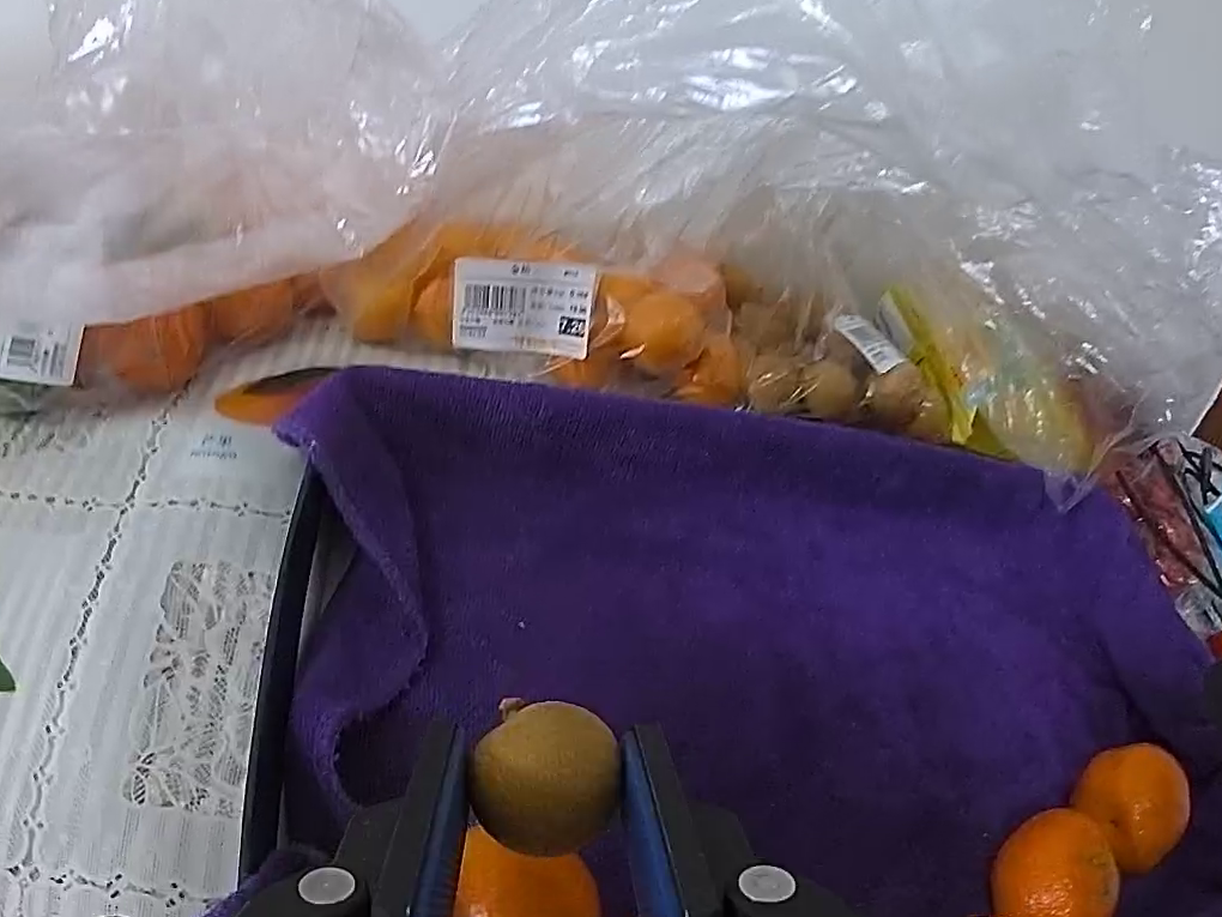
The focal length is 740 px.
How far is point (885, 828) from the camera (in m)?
0.18
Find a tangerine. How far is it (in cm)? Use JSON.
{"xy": [526, 914], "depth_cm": 12.7}
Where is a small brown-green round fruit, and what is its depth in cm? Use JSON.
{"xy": [544, 776], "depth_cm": 10.6}
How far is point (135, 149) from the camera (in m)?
0.15
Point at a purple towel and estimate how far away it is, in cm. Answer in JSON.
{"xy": [796, 566], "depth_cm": 24.2}
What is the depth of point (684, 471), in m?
0.24
